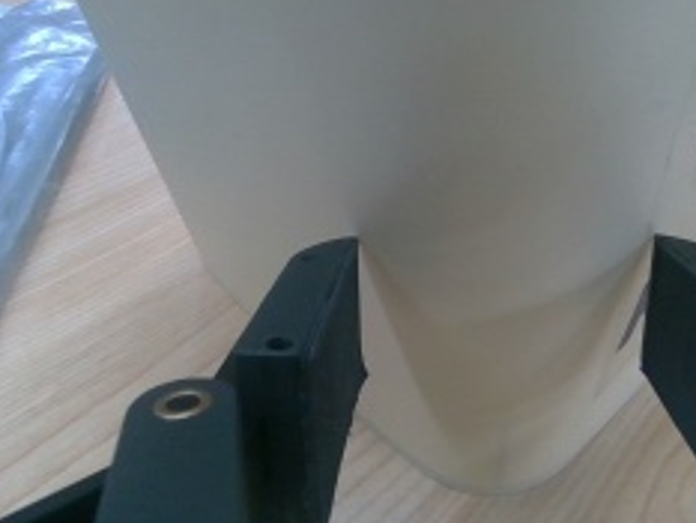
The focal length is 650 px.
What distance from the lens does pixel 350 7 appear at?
6.8cm

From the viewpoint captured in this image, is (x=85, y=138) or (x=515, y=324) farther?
(x=85, y=138)

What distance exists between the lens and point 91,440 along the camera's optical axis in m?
0.18

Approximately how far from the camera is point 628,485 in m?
0.15

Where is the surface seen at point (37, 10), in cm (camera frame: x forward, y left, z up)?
(35.3, 15.7, 12.9)

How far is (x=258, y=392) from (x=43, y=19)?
33.2cm

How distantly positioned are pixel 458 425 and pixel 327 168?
67 mm

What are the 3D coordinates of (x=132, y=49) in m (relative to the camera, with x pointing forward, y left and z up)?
(0.139, 0.043, 0.044)

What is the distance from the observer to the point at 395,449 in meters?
0.16

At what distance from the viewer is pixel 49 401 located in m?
0.19

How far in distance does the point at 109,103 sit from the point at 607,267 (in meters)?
0.25

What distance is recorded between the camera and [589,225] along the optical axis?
8.9cm

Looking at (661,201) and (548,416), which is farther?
(548,416)

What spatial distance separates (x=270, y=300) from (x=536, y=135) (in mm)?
38

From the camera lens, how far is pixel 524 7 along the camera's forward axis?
5.9 centimetres

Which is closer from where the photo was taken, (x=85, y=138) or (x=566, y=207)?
(x=566, y=207)

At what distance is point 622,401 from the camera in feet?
0.52
